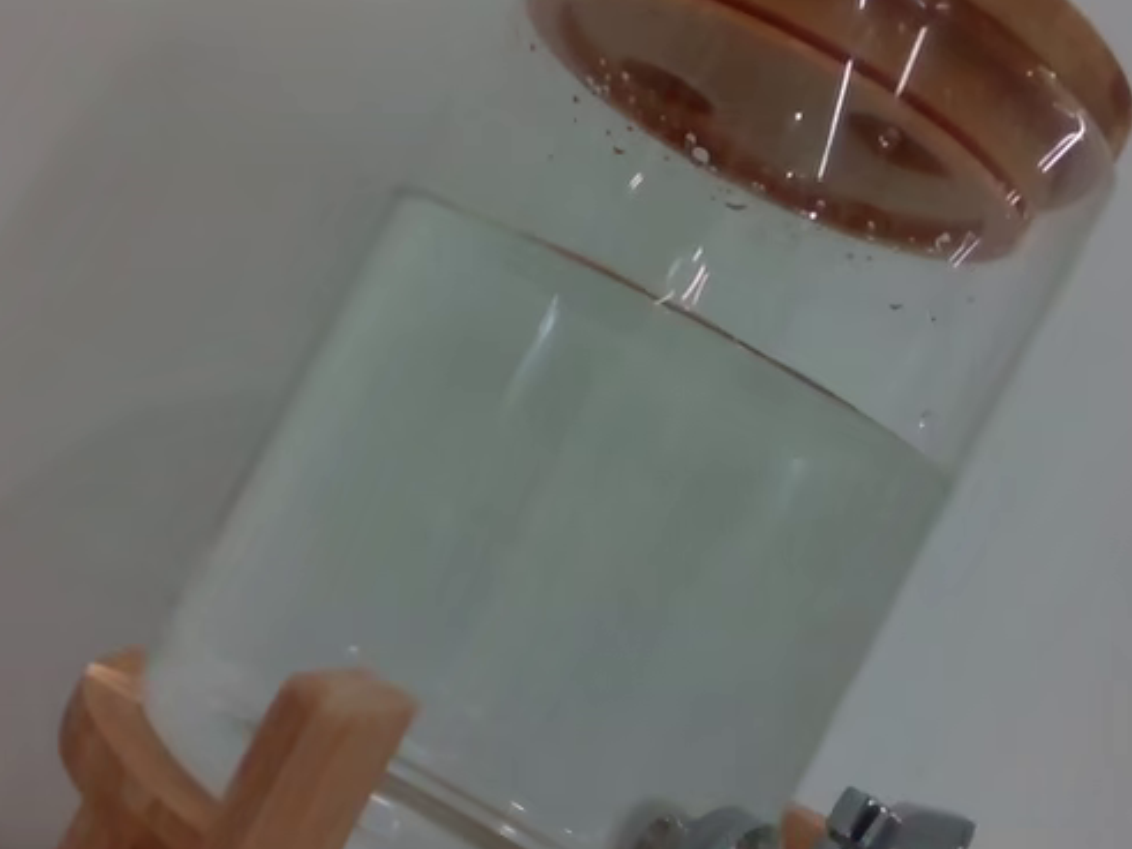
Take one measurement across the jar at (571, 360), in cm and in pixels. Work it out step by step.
Physical span: about 13.0 cm
Edges: (368, 260), (922, 534)
Span in the image = sqrt((922 - 368)^2 + (534 - 260)^2) = 618 px
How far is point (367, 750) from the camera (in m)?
0.234
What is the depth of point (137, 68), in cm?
38.7
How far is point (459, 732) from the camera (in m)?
0.275
